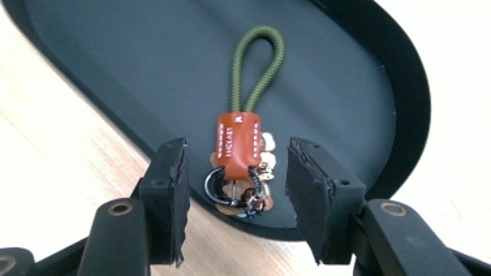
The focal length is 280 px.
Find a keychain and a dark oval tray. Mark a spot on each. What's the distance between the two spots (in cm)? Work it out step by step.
Keychain: at (242, 159), depth ≈ 16.6 cm
Dark oval tray: at (138, 43), depth ≈ 19.7 cm
Difference across the image ≈ 10.5 cm
Depth difference = 19.7 - 16.6 = 3.1 cm
Total distance = √(difference across the image² + depth difference²) = √(10.5² + 3.1²) = 10.9 cm
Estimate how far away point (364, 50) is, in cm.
18.8
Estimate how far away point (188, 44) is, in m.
0.195
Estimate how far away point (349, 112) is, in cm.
18.3
